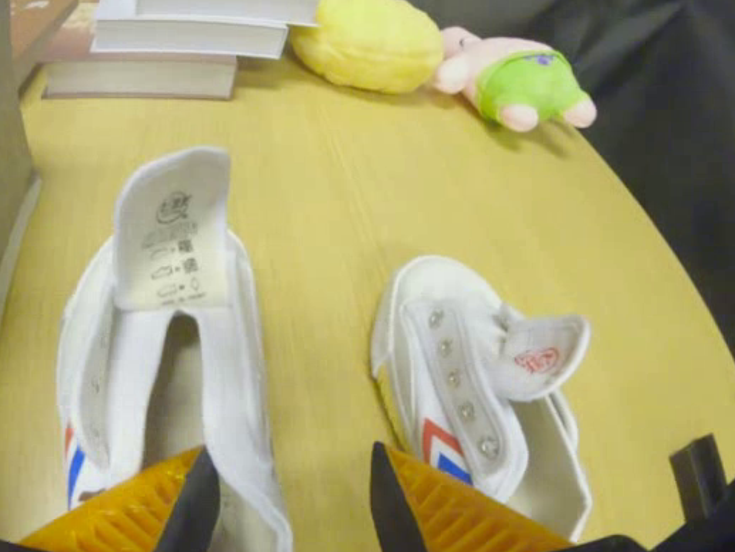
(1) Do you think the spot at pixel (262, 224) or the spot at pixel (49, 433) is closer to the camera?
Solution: the spot at pixel (49, 433)
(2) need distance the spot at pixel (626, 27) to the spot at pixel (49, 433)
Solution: 120.4 centimetres
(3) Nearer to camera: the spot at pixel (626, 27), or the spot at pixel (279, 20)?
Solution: the spot at pixel (279, 20)
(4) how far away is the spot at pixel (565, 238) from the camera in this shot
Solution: 40.6 centimetres
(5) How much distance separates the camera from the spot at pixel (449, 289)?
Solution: 25.5 centimetres
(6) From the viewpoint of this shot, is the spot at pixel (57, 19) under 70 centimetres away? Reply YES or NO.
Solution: YES
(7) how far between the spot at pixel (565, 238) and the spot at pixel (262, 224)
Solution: 27.6 centimetres
